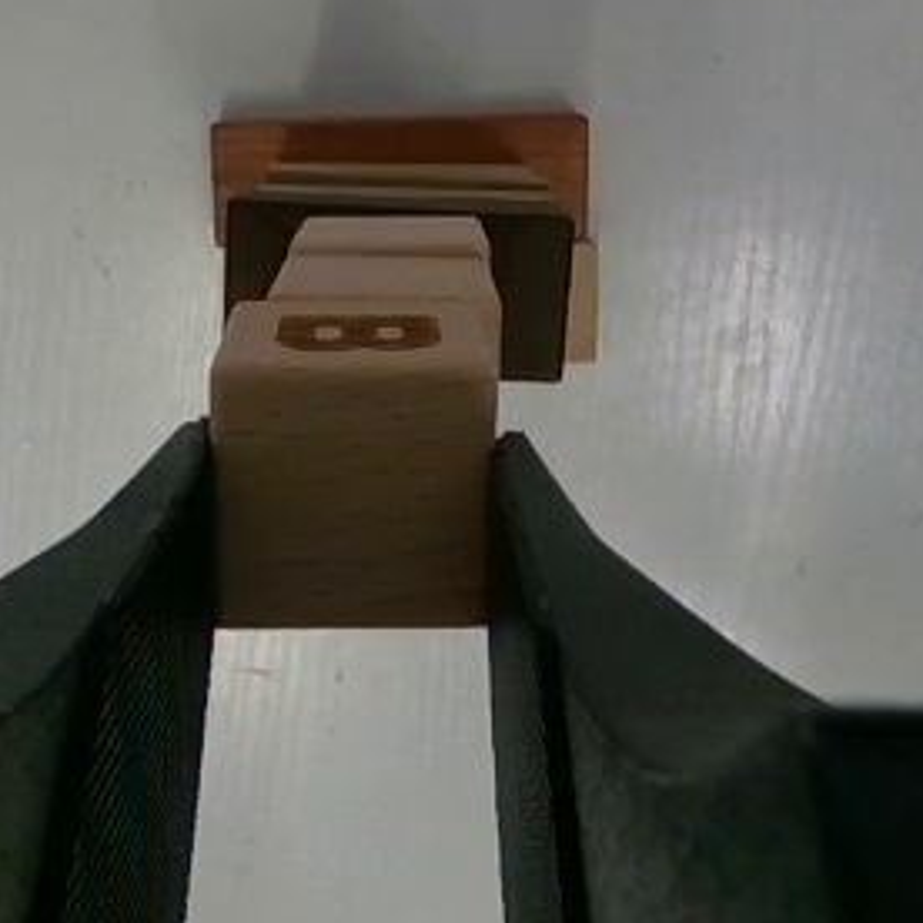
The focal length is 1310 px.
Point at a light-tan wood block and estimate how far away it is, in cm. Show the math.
Location: (352, 423)
Edges: (354, 299), (354, 627)
Apparent size = 627 − 299 = 328 px
Real size ≈ 3.7 cm
Distance from the camera = focal length × real size ÷ apparent size = 1310 × 3.7 ÷ 328 = 14.8 cm
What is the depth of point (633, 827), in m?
0.054
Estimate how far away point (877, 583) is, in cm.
34.9
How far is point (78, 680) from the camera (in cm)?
8.2
